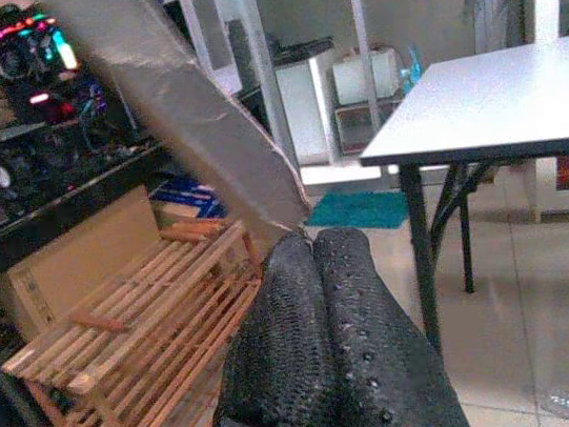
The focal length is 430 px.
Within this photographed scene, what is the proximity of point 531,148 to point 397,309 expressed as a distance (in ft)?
1.831

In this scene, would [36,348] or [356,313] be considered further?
[36,348]

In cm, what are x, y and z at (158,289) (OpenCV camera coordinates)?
(-27.4, 16.6, 92.5)

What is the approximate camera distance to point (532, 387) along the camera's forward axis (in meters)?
0.989

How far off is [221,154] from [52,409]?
3.089ft

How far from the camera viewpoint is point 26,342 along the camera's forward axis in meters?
0.881

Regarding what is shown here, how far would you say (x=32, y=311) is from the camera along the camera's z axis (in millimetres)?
876

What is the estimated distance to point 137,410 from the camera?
0.857m

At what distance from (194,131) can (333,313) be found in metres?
0.058

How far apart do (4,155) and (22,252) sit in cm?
26.6

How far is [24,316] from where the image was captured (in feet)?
2.847

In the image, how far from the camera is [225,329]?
1048 millimetres

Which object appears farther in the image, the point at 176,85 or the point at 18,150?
the point at 18,150

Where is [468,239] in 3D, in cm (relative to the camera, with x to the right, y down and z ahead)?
(54.5, 7.7, 127.3)

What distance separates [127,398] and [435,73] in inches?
40.02

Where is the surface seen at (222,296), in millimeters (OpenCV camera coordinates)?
(-174, 233, 1198)

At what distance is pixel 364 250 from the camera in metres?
0.083

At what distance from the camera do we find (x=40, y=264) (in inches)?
35.73

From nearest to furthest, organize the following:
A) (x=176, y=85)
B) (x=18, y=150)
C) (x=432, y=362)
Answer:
(x=432, y=362) → (x=176, y=85) → (x=18, y=150)

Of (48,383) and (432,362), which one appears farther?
(48,383)

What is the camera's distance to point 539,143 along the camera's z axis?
52.9 centimetres

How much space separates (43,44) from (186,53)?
4.413 feet

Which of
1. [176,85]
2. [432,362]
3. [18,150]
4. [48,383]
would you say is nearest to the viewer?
[432,362]
